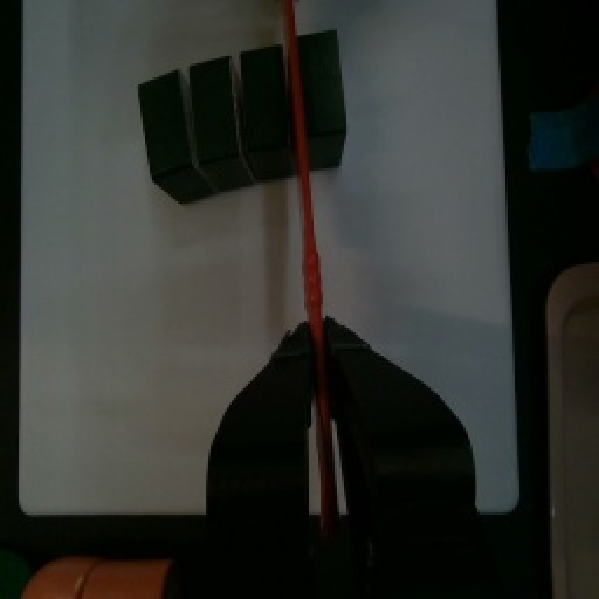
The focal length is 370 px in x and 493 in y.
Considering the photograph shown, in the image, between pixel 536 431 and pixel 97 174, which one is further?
pixel 97 174

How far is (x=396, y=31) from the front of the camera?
0.665 ft

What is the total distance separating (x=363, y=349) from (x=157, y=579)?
0.473ft

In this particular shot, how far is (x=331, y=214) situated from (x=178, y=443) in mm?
126

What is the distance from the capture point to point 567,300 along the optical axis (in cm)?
18.3

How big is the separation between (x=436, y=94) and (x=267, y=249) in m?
0.112

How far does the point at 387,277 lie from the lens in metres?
0.197

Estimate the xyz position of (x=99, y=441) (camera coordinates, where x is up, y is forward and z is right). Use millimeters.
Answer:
(-59, 204, -114)

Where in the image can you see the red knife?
(312, 272)

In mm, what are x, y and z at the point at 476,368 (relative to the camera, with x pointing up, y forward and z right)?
(-27, 191, 92)

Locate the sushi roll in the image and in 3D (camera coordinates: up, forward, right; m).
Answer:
[242,122], at (0.062, 0.170, -0.028)

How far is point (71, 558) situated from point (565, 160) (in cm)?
30.6

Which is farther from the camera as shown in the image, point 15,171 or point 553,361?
point 15,171

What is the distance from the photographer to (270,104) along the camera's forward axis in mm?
166

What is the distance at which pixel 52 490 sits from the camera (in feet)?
0.670

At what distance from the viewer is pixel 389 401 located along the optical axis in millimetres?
85

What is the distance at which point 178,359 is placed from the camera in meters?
0.203

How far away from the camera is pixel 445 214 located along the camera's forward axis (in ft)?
0.644
